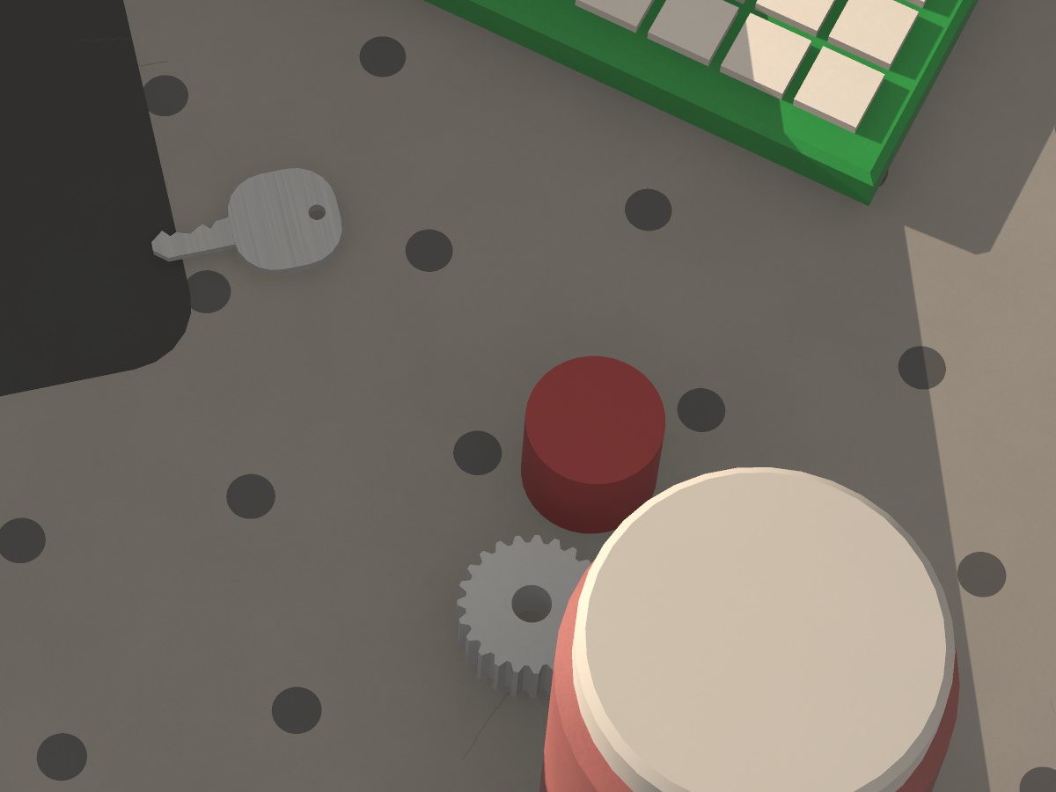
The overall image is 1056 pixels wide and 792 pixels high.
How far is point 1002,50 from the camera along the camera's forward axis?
100.1 cm

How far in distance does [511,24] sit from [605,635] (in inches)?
9.03

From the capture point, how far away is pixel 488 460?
0.952 metres

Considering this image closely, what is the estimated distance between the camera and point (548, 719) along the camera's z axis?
84.6cm

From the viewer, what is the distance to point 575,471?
92.0 centimetres

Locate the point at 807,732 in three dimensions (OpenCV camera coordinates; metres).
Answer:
(0.053, 0.064, 0.796)

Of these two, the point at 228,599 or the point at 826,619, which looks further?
the point at 228,599

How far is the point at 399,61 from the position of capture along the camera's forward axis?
994 millimetres

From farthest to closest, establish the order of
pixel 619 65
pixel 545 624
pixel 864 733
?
pixel 619 65 > pixel 545 624 > pixel 864 733

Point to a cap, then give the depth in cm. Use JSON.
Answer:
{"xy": [591, 443], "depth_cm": 92.3}

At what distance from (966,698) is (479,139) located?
177 mm

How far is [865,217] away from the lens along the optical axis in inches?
38.64

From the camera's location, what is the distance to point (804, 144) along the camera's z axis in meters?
0.973

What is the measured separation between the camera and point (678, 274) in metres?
0.973

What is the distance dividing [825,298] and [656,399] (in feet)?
0.210

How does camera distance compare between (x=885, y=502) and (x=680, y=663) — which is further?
(x=885, y=502)

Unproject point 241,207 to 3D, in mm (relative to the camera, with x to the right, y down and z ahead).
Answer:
(-67, -44, 973)
